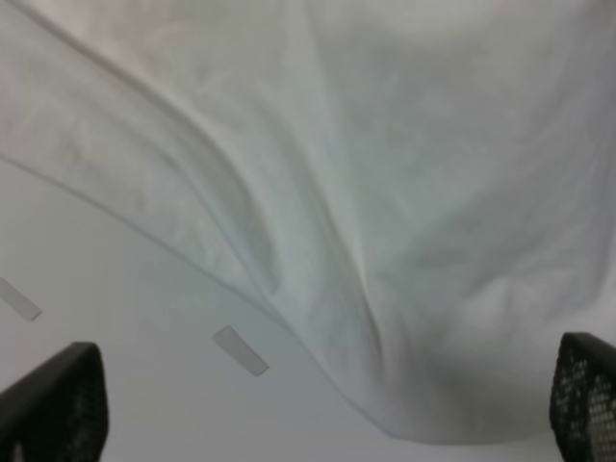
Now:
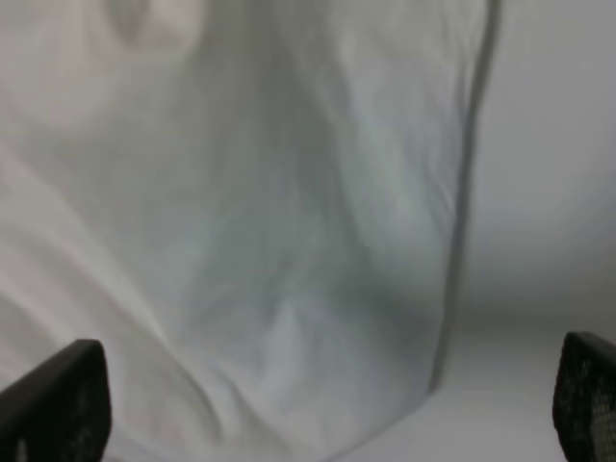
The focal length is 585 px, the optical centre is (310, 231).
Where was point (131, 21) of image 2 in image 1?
out of view
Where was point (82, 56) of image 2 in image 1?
out of view
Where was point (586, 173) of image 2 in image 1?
out of view
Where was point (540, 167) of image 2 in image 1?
out of view
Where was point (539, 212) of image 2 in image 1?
out of view
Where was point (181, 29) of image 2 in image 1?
out of view
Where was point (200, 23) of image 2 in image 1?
out of view
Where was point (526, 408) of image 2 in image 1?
out of view
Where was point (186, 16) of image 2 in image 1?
out of view
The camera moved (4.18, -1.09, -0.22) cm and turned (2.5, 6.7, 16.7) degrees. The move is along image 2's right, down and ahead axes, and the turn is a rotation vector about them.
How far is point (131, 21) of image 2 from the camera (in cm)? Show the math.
Same point in image 1: out of view, so can't triangulate
Estimated depth ≈ 20.8 cm
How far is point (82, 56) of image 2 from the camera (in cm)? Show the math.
Same point in image 1: out of view, so can't triangulate
Estimated depth ≈ 20.7 cm
